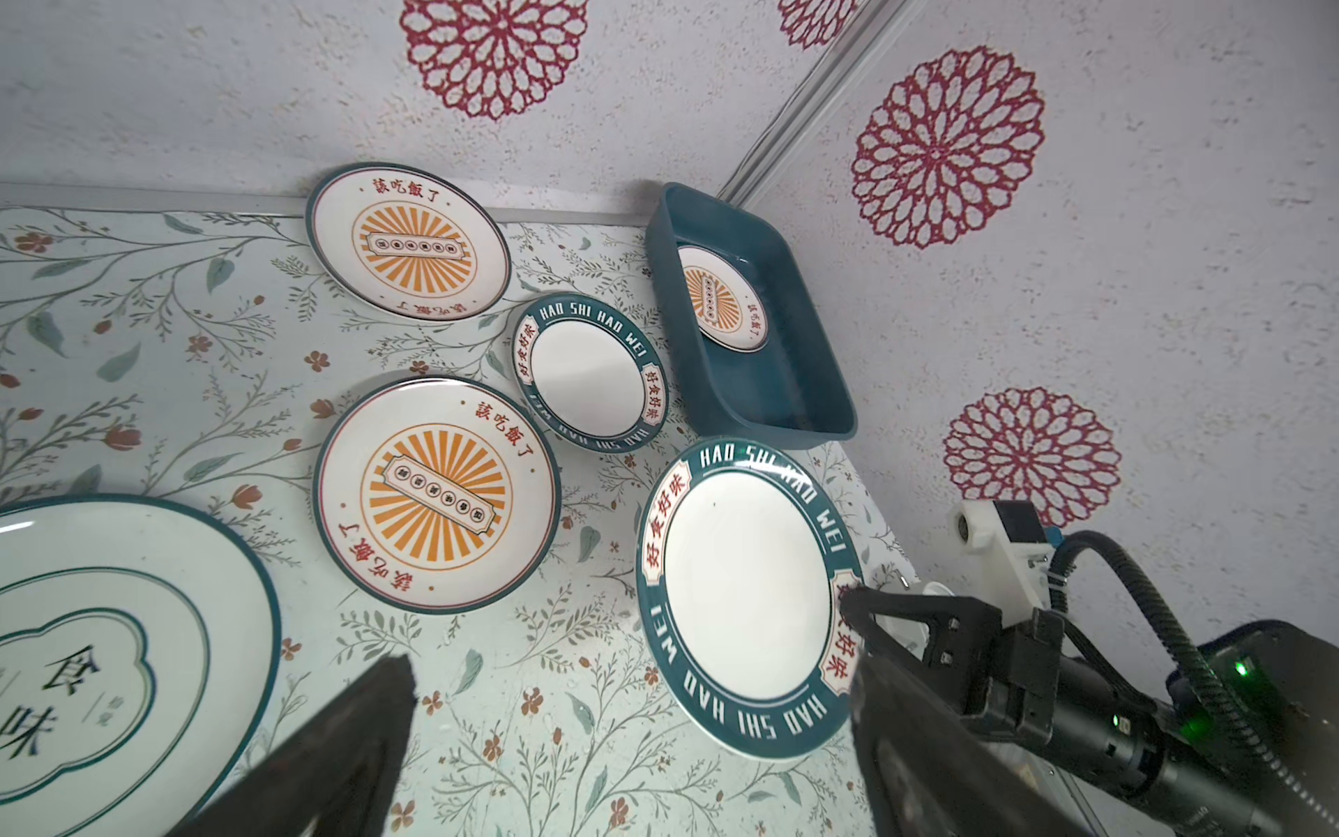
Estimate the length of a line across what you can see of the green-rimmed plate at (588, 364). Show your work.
Real size ≈ 18.0 cm
Edges: (525, 309), (653, 436)
Apparent size = √((653 − 525)² + (436 − 309)²) = 180 px
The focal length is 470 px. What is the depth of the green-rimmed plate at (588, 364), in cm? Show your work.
Depth = focal length × real size / apparent size = 470 × 18.0 / 180 = 47.0 cm
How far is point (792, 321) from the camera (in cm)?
70.3
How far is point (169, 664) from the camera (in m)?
0.254
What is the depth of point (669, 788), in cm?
35.9
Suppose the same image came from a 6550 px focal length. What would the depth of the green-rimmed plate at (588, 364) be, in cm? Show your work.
Depth = focal length × real size / apparent size = 6550 × 18.0 / 180 = 655.0 cm
